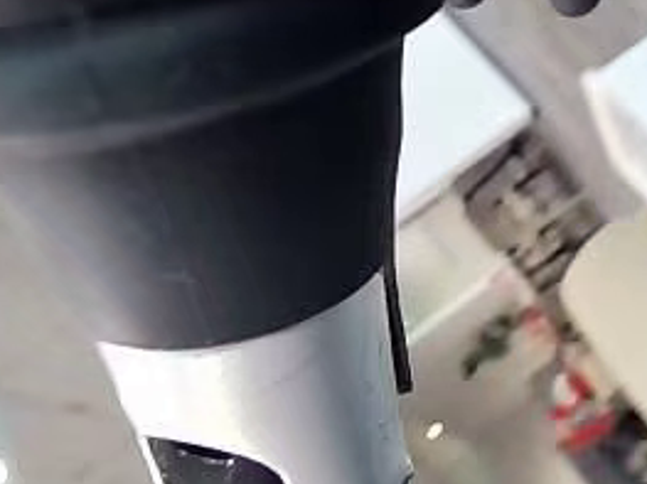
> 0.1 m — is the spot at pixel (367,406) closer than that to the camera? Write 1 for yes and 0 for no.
1
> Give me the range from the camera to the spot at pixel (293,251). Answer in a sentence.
The camera is separated from the spot at pixel (293,251) by 0.067 m.
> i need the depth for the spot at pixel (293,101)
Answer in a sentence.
From the look of it, the spot at pixel (293,101) is 0.062 m from the camera.
